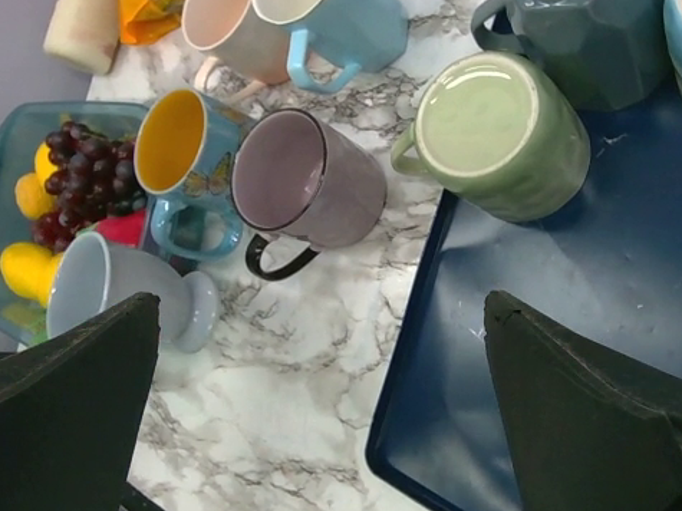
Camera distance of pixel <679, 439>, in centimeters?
6.3

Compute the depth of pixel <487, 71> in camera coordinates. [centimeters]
30.7

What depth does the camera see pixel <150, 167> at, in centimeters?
44.9

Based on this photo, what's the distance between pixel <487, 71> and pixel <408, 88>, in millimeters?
143

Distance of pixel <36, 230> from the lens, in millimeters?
651

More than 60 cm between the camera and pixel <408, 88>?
No.

